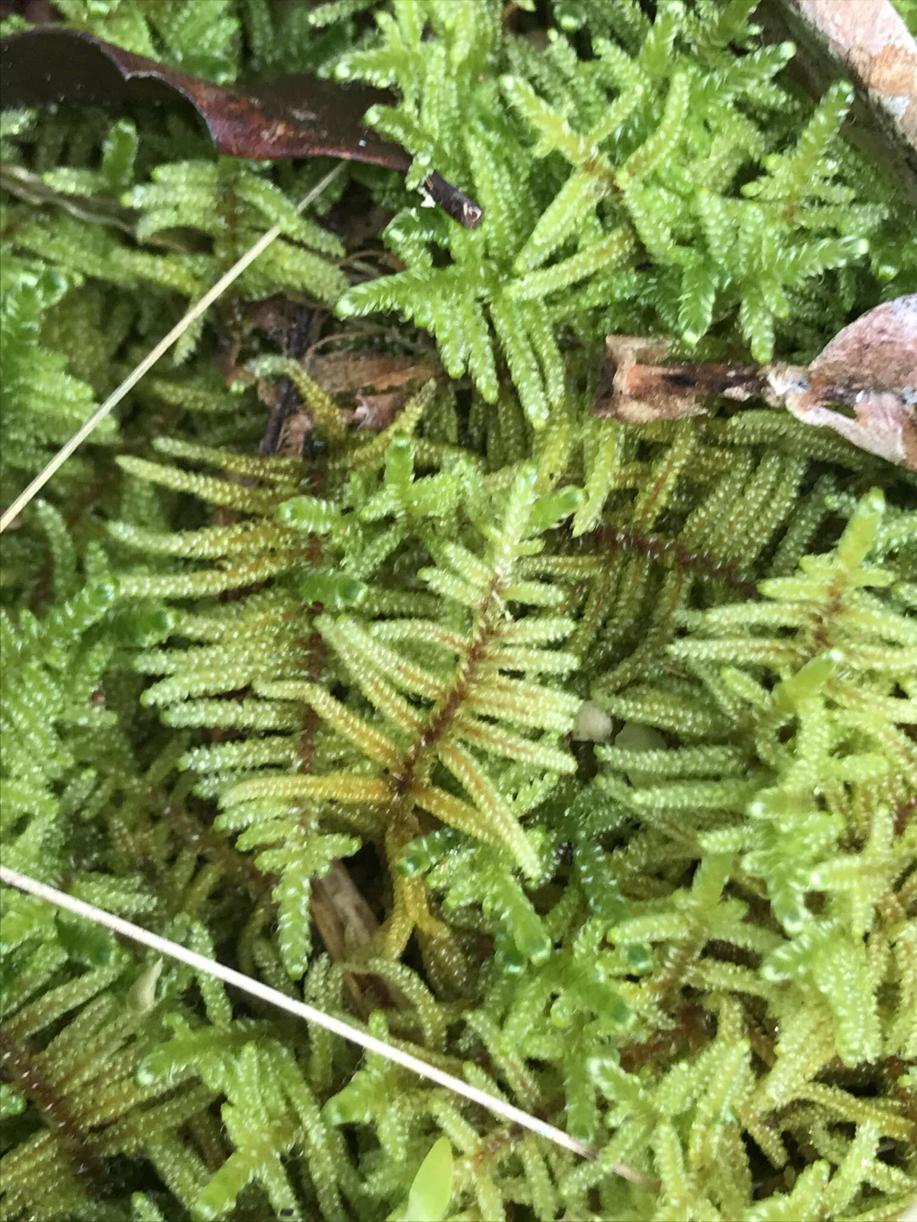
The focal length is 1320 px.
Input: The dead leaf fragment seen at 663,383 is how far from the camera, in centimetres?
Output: 11.4
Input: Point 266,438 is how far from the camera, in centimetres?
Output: 12.7
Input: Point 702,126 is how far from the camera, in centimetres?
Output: 11.6
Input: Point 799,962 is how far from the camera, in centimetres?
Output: 10.2
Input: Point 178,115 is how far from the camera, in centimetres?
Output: 13.1
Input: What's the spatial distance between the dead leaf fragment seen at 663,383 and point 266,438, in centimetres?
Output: 3.9
